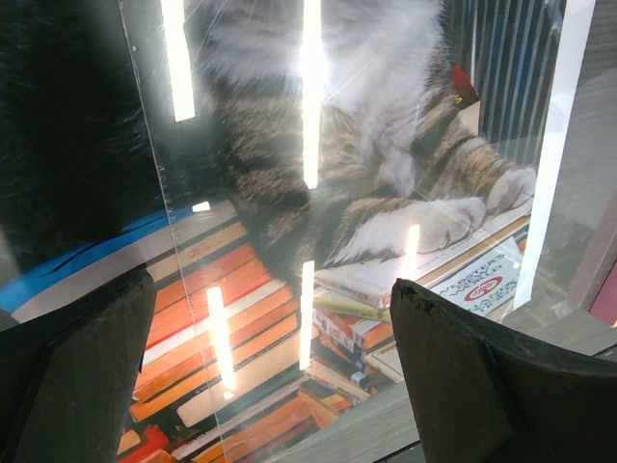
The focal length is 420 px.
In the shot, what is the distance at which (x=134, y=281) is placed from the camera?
0.427 ft

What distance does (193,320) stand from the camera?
0.168 metres

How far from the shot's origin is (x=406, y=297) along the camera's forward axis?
129 mm

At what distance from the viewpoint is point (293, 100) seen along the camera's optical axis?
0.140 m

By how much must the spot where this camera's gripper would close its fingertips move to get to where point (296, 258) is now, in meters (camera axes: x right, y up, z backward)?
(0.009, 0.008, -0.027)

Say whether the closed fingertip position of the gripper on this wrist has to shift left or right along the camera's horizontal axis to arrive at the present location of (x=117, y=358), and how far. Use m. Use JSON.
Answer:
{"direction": "left", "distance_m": 0.040}

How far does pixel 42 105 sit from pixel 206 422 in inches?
6.49

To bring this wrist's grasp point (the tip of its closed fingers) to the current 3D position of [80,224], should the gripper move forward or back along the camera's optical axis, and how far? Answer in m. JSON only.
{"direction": "back", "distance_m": 0.022}

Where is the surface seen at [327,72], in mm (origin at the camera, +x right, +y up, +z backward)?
(6, 53, -140)

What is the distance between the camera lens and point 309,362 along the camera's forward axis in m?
0.217

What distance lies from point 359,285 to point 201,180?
3.90 inches

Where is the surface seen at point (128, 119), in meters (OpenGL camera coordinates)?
(-0.053, 0.033, -0.118)

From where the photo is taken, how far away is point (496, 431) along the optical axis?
78 mm

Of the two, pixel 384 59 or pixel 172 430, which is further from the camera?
pixel 172 430

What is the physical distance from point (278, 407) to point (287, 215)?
12.0 centimetres

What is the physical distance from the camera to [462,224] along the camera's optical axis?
21.7cm

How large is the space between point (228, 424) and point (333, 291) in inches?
3.61

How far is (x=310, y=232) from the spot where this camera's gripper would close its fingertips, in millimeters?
34

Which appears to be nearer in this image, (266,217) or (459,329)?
(459,329)

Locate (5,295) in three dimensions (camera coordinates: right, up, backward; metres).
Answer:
(-0.098, -0.021, -0.127)

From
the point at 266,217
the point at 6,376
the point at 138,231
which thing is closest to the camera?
the point at 6,376

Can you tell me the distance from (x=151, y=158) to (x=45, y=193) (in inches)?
1.28

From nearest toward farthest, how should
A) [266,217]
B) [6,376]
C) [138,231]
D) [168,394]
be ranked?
[6,376]
[138,231]
[266,217]
[168,394]

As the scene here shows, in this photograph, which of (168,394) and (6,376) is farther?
(168,394)

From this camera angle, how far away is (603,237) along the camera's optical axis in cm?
30.8

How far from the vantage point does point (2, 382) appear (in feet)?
0.217

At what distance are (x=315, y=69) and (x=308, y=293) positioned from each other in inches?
3.82
